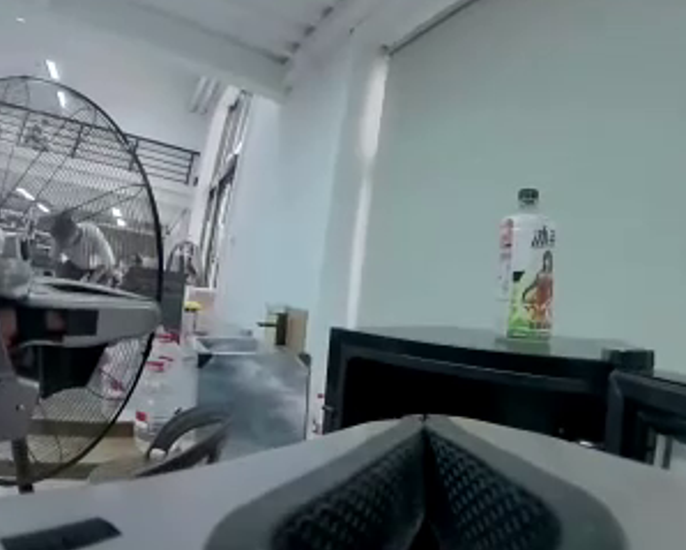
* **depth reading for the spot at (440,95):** 1.52 m
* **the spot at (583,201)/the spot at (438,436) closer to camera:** the spot at (438,436)
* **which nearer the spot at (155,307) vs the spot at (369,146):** the spot at (155,307)
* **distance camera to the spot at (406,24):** 1.68 m
